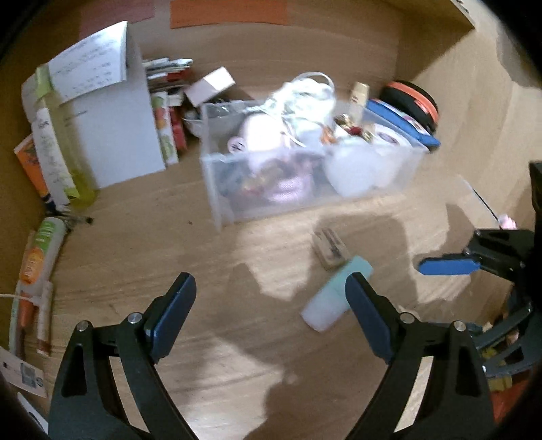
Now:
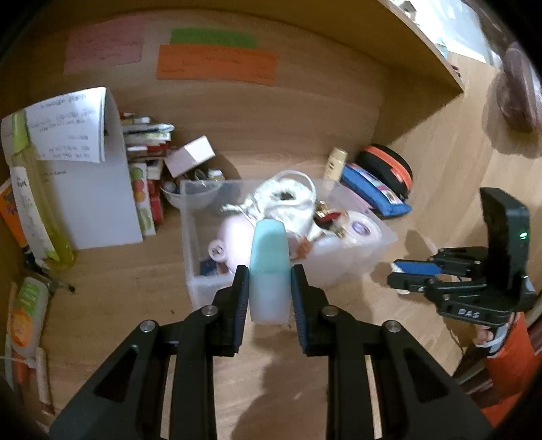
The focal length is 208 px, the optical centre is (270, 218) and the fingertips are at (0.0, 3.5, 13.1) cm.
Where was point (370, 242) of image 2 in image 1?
[400, 148]
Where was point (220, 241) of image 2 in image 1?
[240, 138]
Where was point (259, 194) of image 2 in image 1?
[279, 94]
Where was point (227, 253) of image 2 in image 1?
[247, 147]
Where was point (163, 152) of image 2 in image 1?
[183, 80]
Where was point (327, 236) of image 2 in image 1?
[353, 138]
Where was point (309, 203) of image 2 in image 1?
[329, 94]
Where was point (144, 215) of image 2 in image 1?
[166, 142]
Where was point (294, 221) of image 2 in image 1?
[314, 111]
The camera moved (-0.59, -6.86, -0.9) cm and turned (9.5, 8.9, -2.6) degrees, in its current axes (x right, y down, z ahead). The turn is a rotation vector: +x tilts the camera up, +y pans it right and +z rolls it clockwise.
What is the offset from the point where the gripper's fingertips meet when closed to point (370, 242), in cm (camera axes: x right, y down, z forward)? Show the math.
Match in image 1: (400, 148)
Lens distortion: too large to triangulate
Estimated depth: about 22.6 cm
Right of the camera: about 11.9 cm
Down from the camera: about 2.8 cm
Offset = (right, down, depth) - fingertips = (11.9, 2.8, 22.6) - (0.0, 3.5, 13.1) = (11.9, -0.7, 9.5) cm
Between the fingers? no
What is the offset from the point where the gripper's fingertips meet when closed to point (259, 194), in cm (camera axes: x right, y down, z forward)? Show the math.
Match in image 1: (279, 94)
Lens distortion: too large to triangulate
Estimated depth: about 20.7 cm
Right of the camera = (x - centre x) * depth / focal length = (259 - 270) * 20.7 / 208 = -1.1 cm
Down from the camera = (y - centre y) * depth / focal length = (194 - 218) * 20.7 / 208 = -2.4 cm
Offset = (right, down, depth) - fingertips = (-1.1, -2.4, 20.7) - (0.0, 3.5, 13.1) = (-1.1, -5.9, 7.6) cm
Between the fingers? no
